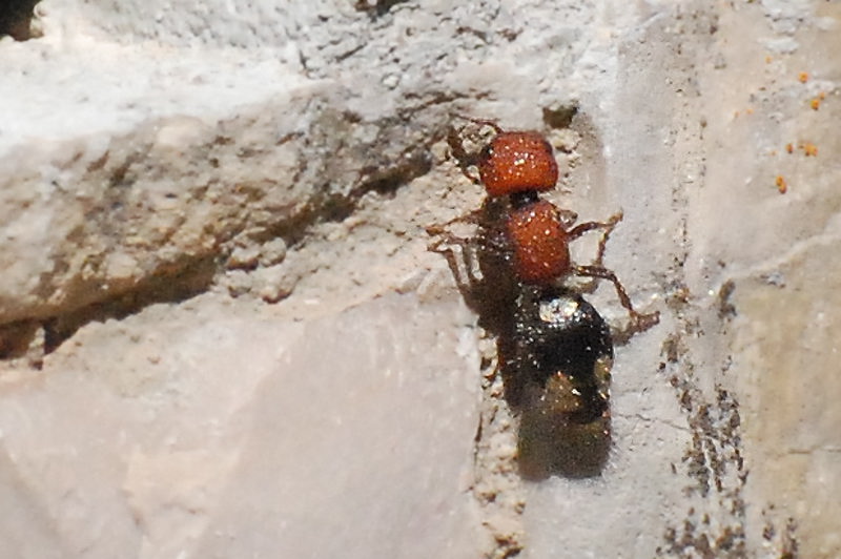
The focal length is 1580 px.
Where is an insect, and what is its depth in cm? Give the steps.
Location: (537, 302)
Edges: (490, 122), (581, 475)
Apparent size = sqrt((581 - 490)**2 + (475 - 122)**2) = 365 px
Actual size ~ 1.1 cm
Distance = focal length * actual size / apparent size = 1580 * 1.1 / 365 = 4.8 cm
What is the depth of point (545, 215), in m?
0.046
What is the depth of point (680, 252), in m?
0.047
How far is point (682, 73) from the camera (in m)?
0.046
